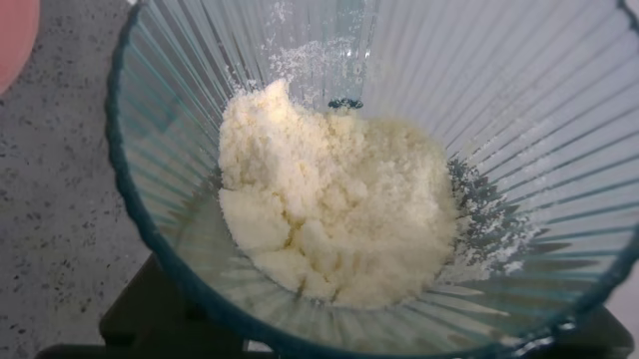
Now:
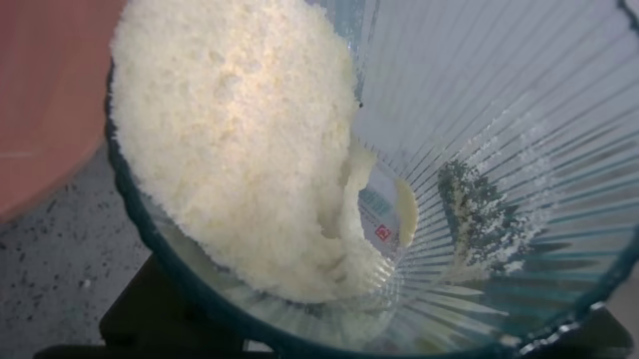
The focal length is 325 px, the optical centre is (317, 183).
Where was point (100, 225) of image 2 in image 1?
[22, 235]
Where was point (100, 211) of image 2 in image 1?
[26, 221]
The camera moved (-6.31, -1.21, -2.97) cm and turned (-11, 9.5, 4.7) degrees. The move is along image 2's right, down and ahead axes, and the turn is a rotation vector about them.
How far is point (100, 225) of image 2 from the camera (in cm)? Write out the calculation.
In image 1: (22, 235)
Lens distortion: small
Without the rotation = (22, 235) rotated by (11, -9.5, -4.7) degrees = (-82, 206)
Shift in x = -82 - 100 = -182 px
Pixels from centre = -82 - 317 = -399 px
Depth = (focal length · move right - pixels from centre · move ahead) / shift = (325 · (-6.31) - (-399) · (-2.97)) / (-182) = (-2050.75 - 1185.03) / (-182) = -3235.78 / (-182) = 17.8 cm
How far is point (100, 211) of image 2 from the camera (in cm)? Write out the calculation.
In image 1: (26, 221)
Lens distortion: small
Without the rotation = (26, 221) rotated by (11, -9.5, -4.7) degrees = (-82, 190)
Shift in x = -82 - 100 = -182 px
Pixels from centre = -82 - 317 = -399 px
Depth = (focal length · move right - pixels from centre · move ahead) / shift = (325 · (-6.31) - (-399) · (-2.97)) / (-182) = (-2050.75 - 1185.03) / (-182) = -3235.78 / (-182) = 17.8 cm
